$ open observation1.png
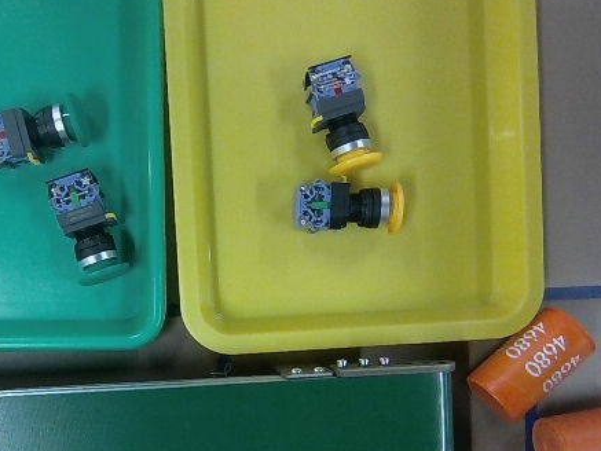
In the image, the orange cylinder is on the right.
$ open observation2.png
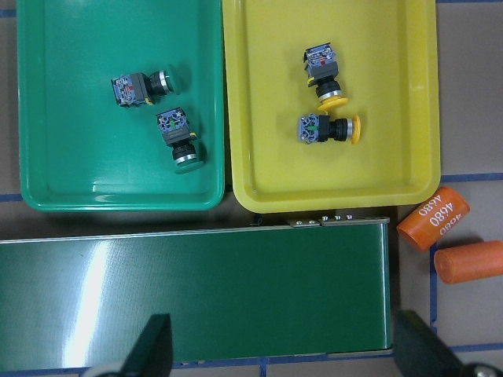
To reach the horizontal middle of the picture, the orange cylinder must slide left.
